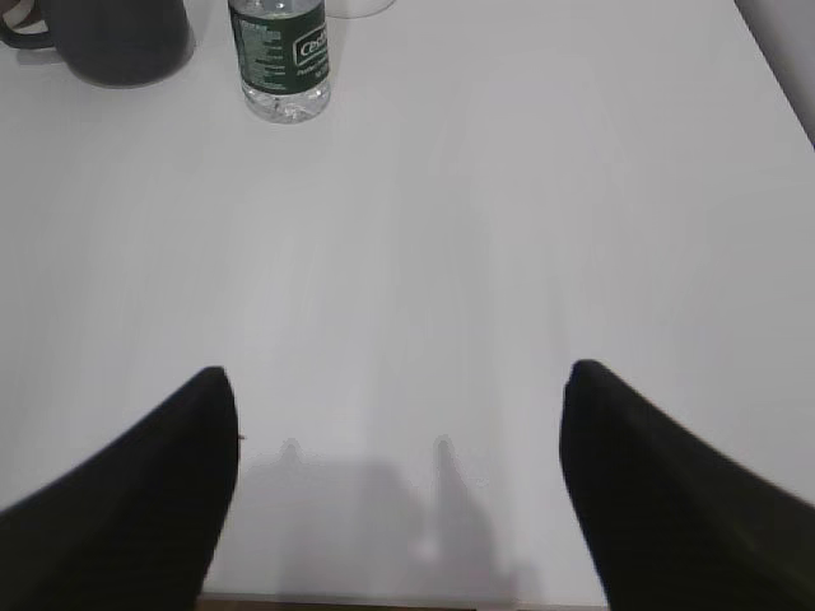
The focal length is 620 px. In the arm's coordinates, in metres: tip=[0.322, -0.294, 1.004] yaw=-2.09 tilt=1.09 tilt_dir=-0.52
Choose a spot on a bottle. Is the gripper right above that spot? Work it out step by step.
Bottle: at (282, 37)
Spot straight below the gripper: (395, 608)
Offset right in the picture ≈ -0.065 m
Offset up in the picture ≈ 0.279 m
Picture right, in the arm's axes = (cos(yaw), sin(yaw)) = (cos(-2.09), sin(-2.09)) = (-0.496, -0.868)
Picture up, in the arm's axes = (-sin(yaw), cos(yaw)) = (0.868, -0.496)
Move = offset right × picture right + offset up × picture up = -0.065 × (-0.496, -0.868) + 0.279 × (0.868, -0.496) = (0.274, -0.082) m
New position = tip + move = (0.322, -0.294) + (0.274, -0.082) = (0.596, -0.376) m
Distance to move = √(0.274² + (-0.082)²) = 0.286 m
Lined up (within 0.02 m)? 0.286 ≥ 0.02, so no
